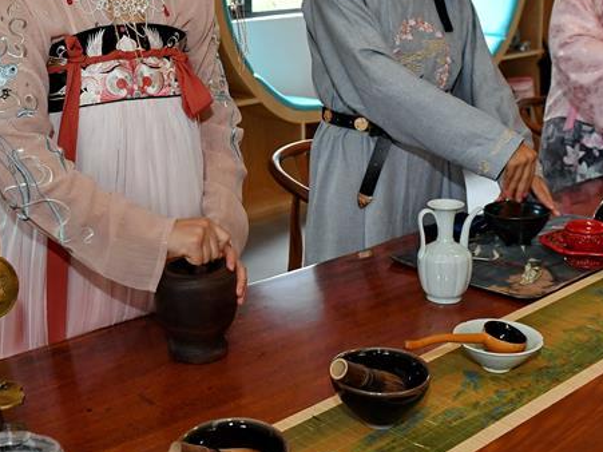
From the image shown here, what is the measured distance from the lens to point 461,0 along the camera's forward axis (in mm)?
2198

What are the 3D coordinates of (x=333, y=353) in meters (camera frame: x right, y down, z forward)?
(0.05, 0.19, 1.34)

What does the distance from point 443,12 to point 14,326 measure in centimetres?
124

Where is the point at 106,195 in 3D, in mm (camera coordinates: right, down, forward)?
(-328, -50, 1448)

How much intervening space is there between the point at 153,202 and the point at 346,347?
53 cm

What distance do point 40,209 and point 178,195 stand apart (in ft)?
1.10

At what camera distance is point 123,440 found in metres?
1.09

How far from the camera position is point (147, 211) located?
4.67 ft

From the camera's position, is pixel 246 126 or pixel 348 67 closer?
pixel 348 67

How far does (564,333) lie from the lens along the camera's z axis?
1.45 m

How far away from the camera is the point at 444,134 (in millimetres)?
1906

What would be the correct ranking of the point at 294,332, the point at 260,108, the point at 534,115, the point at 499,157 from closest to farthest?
the point at 294,332, the point at 499,157, the point at 534,115, the point at 260,108

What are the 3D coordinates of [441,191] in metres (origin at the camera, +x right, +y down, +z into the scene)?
(0.34, -0.09, 2.21)

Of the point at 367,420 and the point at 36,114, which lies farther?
the point at 36,114

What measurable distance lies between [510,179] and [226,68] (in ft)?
7.59

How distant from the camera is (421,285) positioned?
158cm

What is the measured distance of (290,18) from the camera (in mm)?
5371

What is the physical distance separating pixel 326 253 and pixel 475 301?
0.64 metres

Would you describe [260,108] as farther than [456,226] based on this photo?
Yes

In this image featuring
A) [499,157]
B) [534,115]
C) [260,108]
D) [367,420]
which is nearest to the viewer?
[367,420]

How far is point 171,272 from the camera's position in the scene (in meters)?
1.31

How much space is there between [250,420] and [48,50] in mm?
816

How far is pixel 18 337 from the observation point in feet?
5.49
